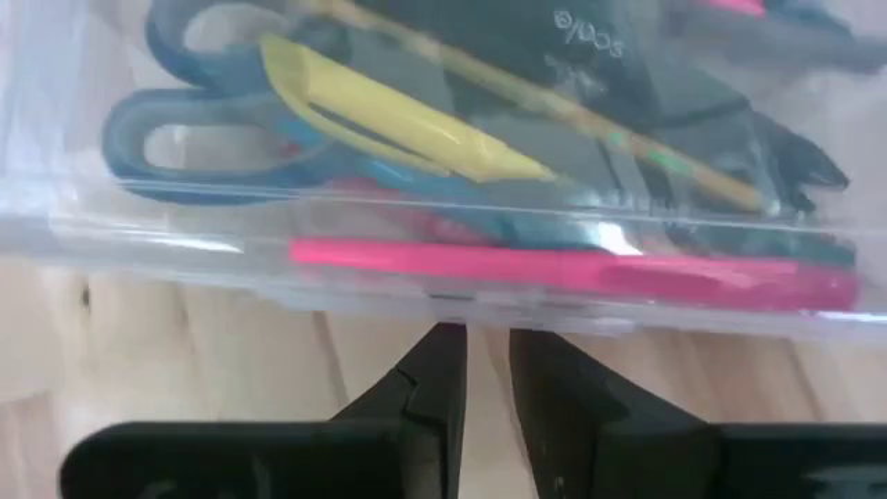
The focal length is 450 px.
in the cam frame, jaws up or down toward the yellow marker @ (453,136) up
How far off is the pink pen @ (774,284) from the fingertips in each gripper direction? right by 7.7 centimetres, then up by 0.6 centimetres, then forward by 1.4 centimetres
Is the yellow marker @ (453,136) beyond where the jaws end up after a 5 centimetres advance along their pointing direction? no
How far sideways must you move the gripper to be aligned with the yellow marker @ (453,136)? left by 0.8 centimetres
